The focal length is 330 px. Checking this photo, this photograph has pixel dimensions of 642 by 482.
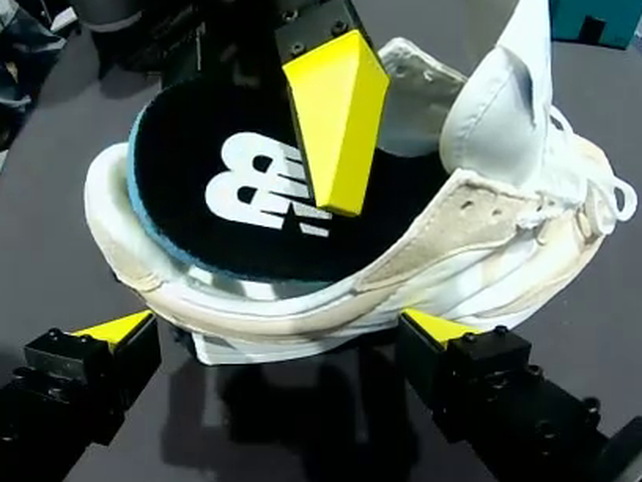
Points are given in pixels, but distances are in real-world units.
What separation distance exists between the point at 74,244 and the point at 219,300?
184 mm

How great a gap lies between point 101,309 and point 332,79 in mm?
204

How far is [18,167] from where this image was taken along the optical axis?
0.778ft

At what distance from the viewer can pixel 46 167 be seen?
0.235 meters

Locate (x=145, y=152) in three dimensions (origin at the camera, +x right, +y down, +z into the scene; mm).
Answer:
(-50, -25, 84)

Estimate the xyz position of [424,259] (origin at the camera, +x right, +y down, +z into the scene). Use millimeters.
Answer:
(31, 6, 97)

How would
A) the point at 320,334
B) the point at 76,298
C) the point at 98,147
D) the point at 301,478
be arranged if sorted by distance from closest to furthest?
the point at 320,334 < the point at 301,478 < the point at 76,298 < the point at 98,147

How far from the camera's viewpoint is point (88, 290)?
0.189m

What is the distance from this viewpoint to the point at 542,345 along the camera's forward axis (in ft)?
0.556

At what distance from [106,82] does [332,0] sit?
13.15 inches

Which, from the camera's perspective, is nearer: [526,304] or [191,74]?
[191,74]

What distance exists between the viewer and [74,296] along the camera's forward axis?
186mm

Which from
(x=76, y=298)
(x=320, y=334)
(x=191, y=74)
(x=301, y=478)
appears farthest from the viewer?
(x=76, y=298)

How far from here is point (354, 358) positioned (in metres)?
0.174

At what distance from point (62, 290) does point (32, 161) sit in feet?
0.550

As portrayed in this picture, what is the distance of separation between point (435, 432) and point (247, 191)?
160 millimetres

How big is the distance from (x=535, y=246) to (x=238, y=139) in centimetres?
13.5

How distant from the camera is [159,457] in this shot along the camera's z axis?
0.148 meters

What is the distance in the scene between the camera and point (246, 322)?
103 millimetres

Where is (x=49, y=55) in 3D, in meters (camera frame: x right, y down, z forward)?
(-0.944, -0.631, 0.742)

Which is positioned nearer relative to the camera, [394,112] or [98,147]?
[394,112]

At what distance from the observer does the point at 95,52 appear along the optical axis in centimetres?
31.0

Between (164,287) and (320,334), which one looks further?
(320,334)
